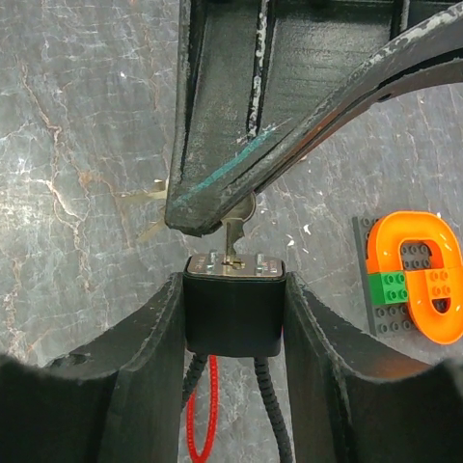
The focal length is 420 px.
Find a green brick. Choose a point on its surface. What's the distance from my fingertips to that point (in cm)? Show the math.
Where the fingertips would meet: at (236, 279), depth ≈ 15.0 cm
Green brick: at (386, 284), depth ≈ 41.6 cm
Forward = object depth − fingertip depth = 41.6 − 15.0 = 26.6 cm
Right of the fingertips ≈ 14.7 cm
Down from the fingertips ≈ 3.4 cm
Distance = √(forward² + right² + down²) = √(26.6² + 14.7² + 3.4²) = 30.6 cm
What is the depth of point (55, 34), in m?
0.36
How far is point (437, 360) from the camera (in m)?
0.46
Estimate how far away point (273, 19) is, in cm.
12.3
